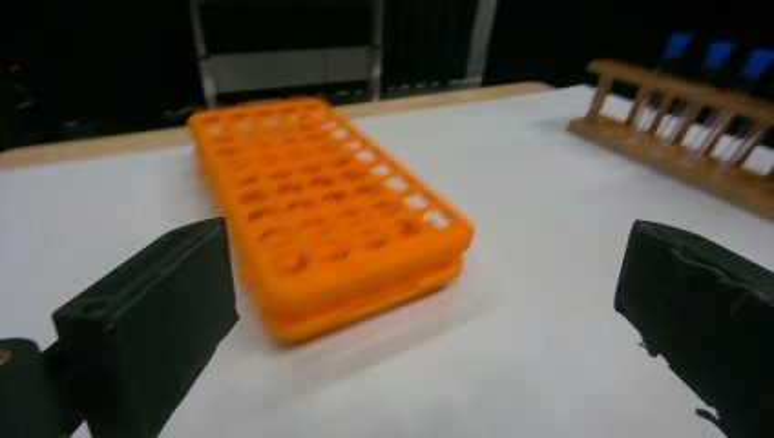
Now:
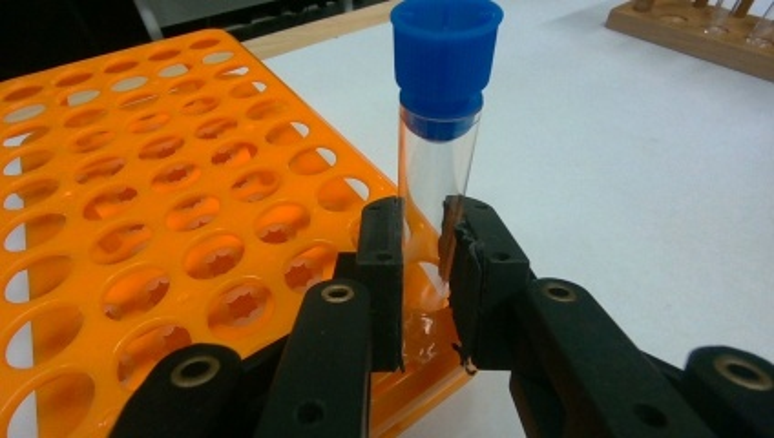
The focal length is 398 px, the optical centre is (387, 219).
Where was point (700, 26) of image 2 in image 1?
[623, 137]
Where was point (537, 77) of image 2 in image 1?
[514, 155]
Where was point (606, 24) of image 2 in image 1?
[566, 130]
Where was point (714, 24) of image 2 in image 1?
[632, 137]
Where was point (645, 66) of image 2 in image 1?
[587, 157]
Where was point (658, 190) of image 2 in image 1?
[576, 222]
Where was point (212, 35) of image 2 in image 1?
[313, 102]
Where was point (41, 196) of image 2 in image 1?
[239, 166]
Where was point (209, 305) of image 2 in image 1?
[335, 214]
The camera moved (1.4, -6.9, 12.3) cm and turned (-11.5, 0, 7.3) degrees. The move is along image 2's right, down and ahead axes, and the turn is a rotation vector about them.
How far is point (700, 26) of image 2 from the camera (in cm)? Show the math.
In image 1: (623, 137)
Lens distortion: small
Corrected for the turn = (623, 137) rotated by (11.5, 0, -7.3) degrees = (622, 17)
Parallax in x = 622 - 700 = -78 px
Pixels from centre = 622 - 387 = 235 px
Depth = (focal length * move right - pixels from centre * move ahead) / parallax = (398 * 1.4 - 235 * 12.3) / (-78) = (557.2 - 2890.5) / (-78) = -2333.3 / (-78) = 29.9 cm
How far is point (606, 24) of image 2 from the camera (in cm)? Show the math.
In image 1: (566, 130)
Lens distortion: small
Corrected for the turn = (566, 130) rotated by (11.5, 0, -7.3) degrees = (560, 17)
Parallax in x = 560 - 606 = -46 px
Pixels from centre = 560 - 387 = 173 px
Depth = (focal length * move right - pixels from centre * move ahead) / parallax = (398 * 1.4 - 173 * 12.3) / (-46) = (557.2 - 2127.9) / (-46) = -1570.7 / (-46) = 34.1 cm
